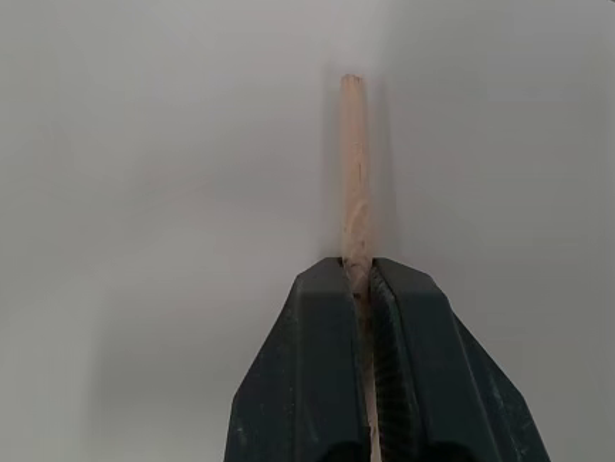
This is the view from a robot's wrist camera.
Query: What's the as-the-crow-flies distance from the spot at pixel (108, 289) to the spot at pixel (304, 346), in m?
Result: 0.045
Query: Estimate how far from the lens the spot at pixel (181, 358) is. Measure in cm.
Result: 9.6
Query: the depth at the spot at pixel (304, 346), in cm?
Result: 6.9
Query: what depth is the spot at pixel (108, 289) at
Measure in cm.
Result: 9.7
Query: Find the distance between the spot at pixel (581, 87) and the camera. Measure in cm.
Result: 11.7
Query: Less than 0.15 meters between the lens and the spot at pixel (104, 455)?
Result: Yes
